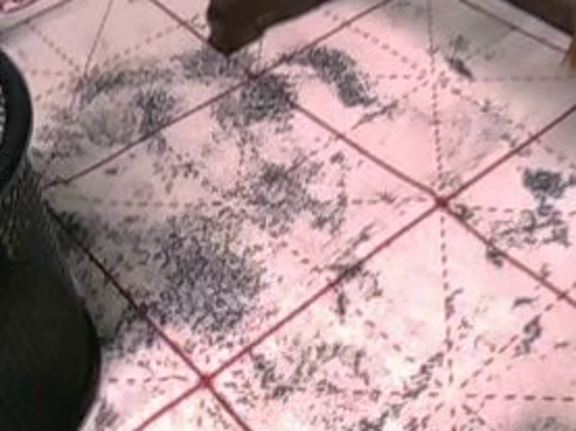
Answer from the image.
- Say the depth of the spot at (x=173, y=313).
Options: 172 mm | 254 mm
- 254 mm
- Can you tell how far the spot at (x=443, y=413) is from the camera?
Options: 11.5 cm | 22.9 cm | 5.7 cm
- 22.9 cm
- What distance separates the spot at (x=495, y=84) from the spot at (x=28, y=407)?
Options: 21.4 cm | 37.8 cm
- 21.4 cm
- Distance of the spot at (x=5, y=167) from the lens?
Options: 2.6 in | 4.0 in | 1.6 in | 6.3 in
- 6.3 in
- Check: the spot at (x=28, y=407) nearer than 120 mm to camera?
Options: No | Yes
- No
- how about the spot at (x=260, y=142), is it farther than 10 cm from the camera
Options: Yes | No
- Yes
